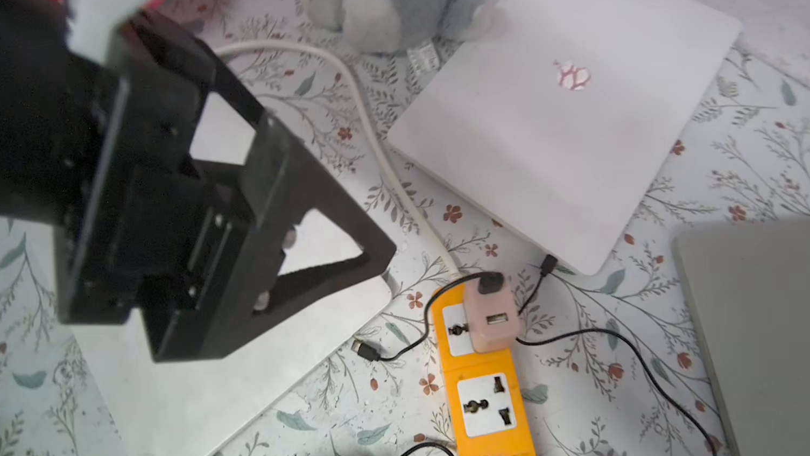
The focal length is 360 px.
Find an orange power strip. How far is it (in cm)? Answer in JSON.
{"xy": [486, 403], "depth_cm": 24.1}
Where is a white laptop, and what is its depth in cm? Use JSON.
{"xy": [547, 120], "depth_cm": 32.8}
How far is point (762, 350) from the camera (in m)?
0.267
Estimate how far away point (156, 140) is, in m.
0.087
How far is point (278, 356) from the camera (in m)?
0.273
